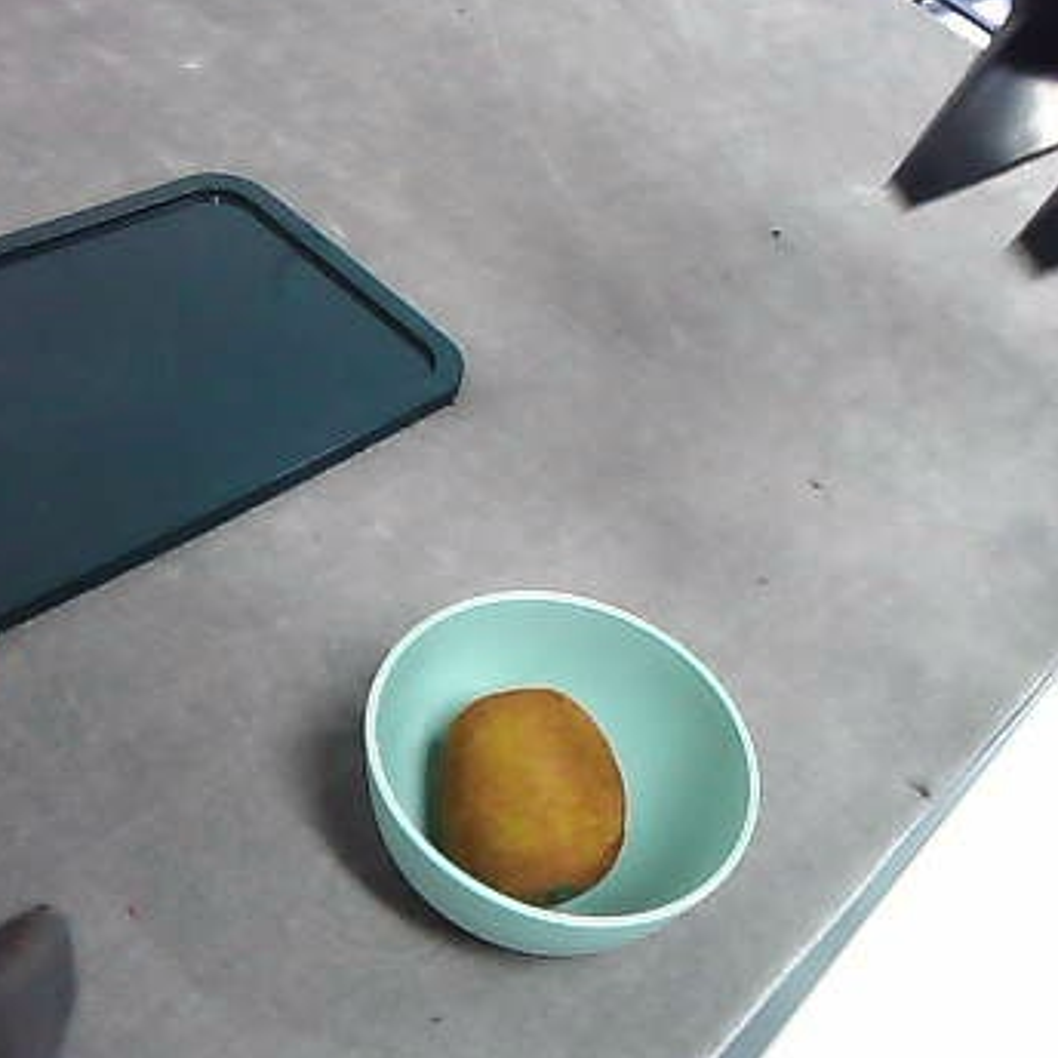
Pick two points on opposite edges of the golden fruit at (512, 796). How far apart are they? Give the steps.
True span ~ 5.8 cm
Edge pixels: (435, 796), (625, 796)
Apparent span = 625 - 435 = 190 px
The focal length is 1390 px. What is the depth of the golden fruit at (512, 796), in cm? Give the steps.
Depth = focal length * true span / apparent span = 1390 * 5.8 / 190 = 42.4 cm
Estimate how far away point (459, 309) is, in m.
0.64
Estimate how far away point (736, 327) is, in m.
0.69
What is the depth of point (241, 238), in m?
0.62
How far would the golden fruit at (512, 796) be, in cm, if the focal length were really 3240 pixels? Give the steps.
Depth = focal length * true span / apparent span = 3240 * 5.8 / 190 = 98.9 cm
